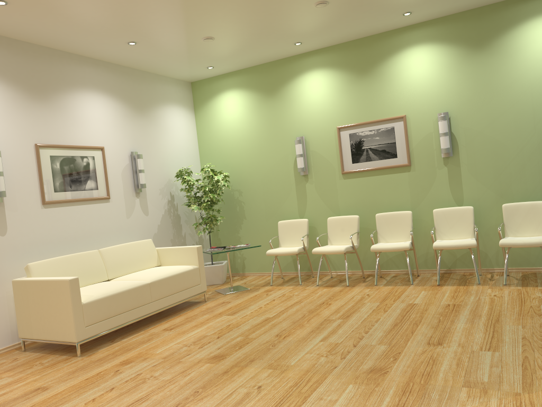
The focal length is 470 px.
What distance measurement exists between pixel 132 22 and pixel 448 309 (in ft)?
14.7

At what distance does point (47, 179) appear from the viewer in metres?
5.45

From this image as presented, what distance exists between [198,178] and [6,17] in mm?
3884

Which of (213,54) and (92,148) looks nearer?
(92,148)

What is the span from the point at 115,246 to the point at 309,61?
3.84m

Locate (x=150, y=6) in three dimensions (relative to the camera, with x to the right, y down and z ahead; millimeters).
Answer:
(-1224, -2005, 4773)

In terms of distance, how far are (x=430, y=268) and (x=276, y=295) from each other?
7.06ft

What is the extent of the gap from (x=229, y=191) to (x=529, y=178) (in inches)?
172

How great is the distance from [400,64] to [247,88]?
7.93 ft

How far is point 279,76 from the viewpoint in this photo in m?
7.25

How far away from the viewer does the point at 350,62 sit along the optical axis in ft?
22.0

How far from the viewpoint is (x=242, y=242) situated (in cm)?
716

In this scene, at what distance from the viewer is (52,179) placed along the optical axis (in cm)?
550

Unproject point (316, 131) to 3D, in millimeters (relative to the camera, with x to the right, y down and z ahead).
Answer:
(685, -1081, 7025)

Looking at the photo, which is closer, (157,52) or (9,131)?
(9,131)

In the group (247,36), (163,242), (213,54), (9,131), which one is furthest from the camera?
(163,242)

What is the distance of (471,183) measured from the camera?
239 inches

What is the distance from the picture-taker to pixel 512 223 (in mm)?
5666

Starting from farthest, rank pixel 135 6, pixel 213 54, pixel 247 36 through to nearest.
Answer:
pixel 213 54 > pixel 247 36 > pixel 135 6

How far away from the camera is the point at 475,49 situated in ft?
19.5

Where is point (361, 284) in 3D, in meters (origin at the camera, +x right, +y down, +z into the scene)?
(1.19, 1.06, 6.15)

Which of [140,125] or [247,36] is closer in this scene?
[247,36]

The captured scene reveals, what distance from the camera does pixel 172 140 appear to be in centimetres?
748
